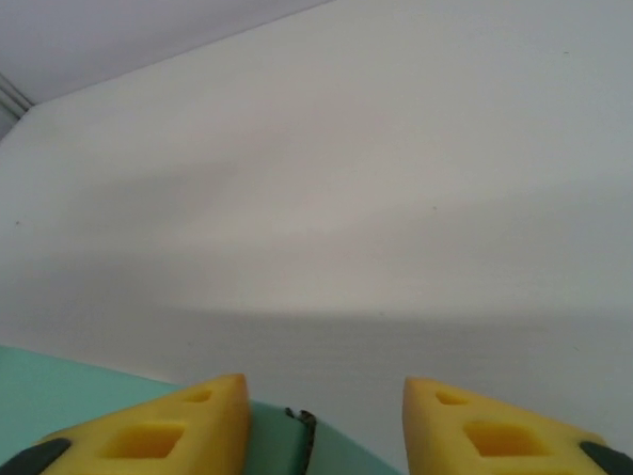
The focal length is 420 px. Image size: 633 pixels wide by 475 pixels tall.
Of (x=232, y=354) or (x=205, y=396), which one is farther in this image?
(x=232, y=354)

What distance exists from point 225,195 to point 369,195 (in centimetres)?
12.3

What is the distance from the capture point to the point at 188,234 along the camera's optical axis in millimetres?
318

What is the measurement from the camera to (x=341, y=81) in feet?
1.172

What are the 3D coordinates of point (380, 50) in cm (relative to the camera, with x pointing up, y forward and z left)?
(16.3, 36.0, -5.6)

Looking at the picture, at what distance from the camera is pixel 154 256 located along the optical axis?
0.319m

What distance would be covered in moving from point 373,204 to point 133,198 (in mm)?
241

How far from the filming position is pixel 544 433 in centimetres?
6.6

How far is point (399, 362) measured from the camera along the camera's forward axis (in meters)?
0.194

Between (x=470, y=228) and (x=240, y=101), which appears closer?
(x=470, y=228)

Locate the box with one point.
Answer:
(46,397)

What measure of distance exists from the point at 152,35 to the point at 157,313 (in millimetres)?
485

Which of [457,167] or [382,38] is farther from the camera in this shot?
[382,38]

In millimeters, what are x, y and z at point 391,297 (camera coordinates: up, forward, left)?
(-31, 216, -39)

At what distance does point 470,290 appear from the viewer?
20.0cm

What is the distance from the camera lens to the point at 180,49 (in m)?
0.584

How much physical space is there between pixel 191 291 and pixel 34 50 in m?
0.618

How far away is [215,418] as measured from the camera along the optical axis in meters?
0.071
